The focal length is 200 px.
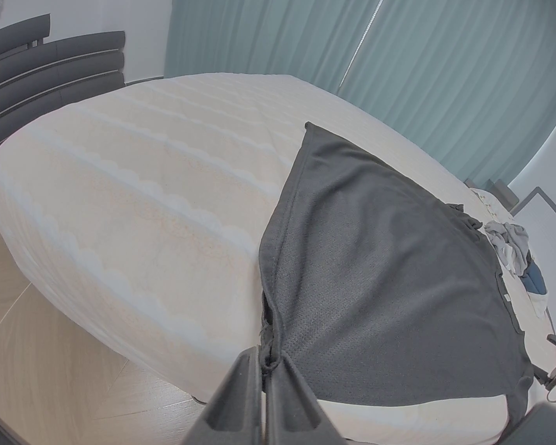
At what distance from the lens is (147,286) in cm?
10.9

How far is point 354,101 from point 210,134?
1593mm

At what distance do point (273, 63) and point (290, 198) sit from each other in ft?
5.917

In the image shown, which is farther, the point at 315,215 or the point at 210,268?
the point at 315,215

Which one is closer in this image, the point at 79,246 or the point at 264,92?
the point at 79,246

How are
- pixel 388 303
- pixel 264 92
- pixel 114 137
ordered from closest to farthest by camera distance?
pixel 388 303 → pixel 114 137 → pixel 264 92

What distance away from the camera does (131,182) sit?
15.1 centimetres

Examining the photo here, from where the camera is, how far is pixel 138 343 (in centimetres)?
11.2

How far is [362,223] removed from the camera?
0.709ft

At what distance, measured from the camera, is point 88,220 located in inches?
4.59

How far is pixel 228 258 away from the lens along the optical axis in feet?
0.453

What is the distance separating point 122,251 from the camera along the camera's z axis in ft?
0.375

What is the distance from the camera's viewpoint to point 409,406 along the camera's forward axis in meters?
0.105

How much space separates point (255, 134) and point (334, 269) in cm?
23.1

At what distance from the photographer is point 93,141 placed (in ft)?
0.557

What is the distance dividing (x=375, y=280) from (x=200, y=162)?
0.670 feet

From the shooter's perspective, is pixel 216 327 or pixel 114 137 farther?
pixel 114 137

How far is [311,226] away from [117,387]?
0.546 m

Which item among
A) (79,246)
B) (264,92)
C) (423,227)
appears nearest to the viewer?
(79,246)

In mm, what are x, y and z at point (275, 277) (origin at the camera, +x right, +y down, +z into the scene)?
(-1, 37, 134)

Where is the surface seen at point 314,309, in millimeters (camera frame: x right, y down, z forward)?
(26, 59, 130)

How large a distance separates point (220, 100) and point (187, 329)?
0.414 metres

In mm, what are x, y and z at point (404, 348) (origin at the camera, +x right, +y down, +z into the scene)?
(110, 101, 135)
